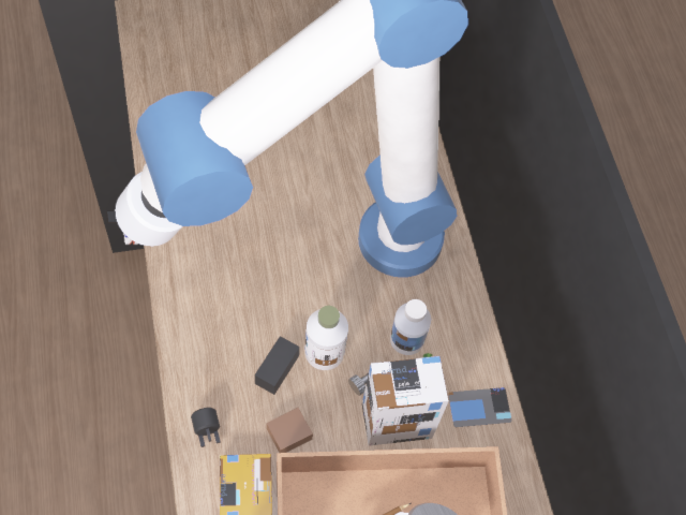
Input: Not the pixel distance, the real one: how far is point (433, 497) from the box at (404, 400) in m? Roughly is fine. Format: JSON
Output: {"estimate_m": 0.2}
Input: How far is the box at (404, 400) from where the picture was taken in m? Roughly is fine. Format: JSON
Output: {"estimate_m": 1.3}
Input: Tell me the distance from the viewpoint to the bottle at (411, 327). Measure in m. Roughly is fine. Format: JSON
Output: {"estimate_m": 1.4}
Input: how far away is point (422, 226) from the camera in this shot
Measure in m. Roughly is fine. Format: JSON
Output: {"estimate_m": 1.4}
Input: distance from camera to the block at (277, 365) in m? Roughly is fine. Format: JSON
Output: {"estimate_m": 1.4}
Input: So how far away from us is the card at (479, 407) in this picture in m? Roughly is fine. Format: JSON
Output: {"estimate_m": 1.5}
